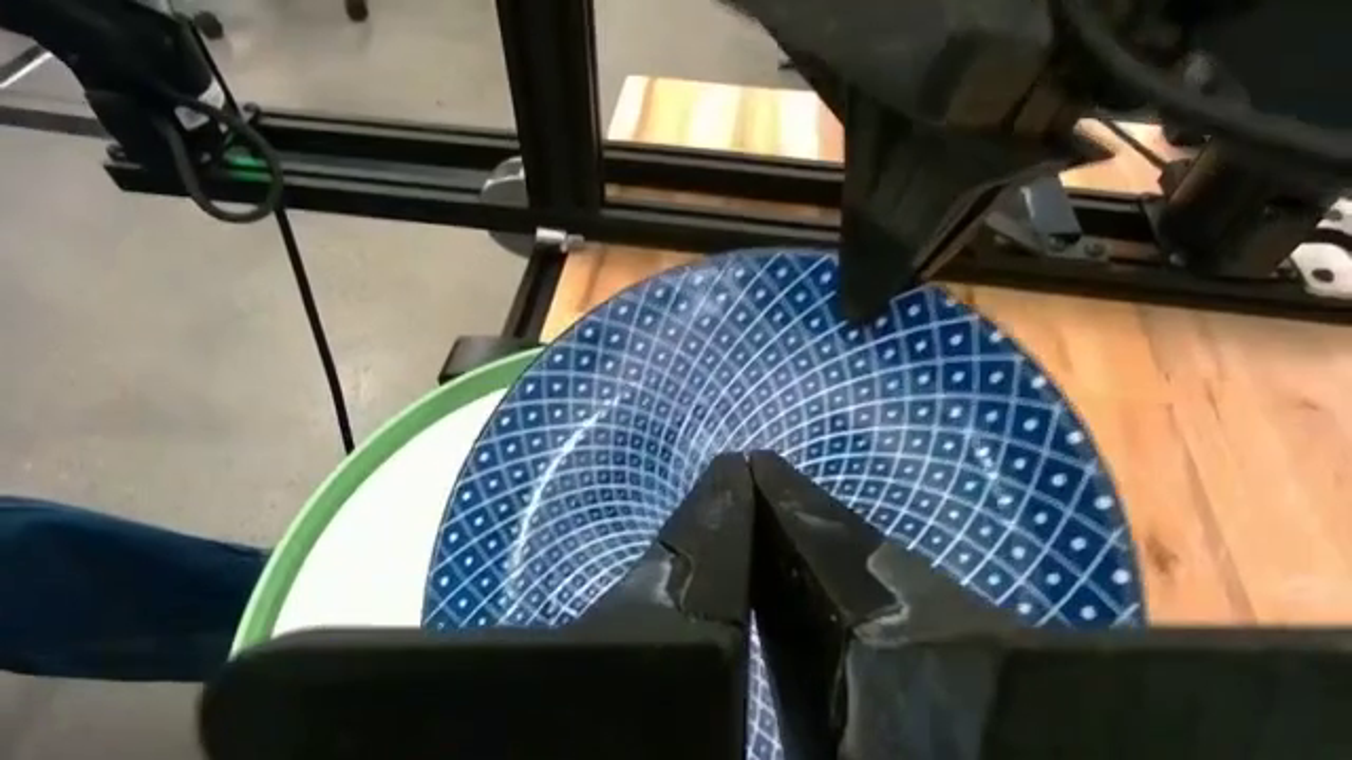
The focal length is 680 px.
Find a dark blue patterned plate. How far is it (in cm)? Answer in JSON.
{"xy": [715, 362], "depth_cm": 24.0}
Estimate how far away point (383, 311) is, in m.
1.301
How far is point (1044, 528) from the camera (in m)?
0.170
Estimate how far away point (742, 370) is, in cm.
23.7
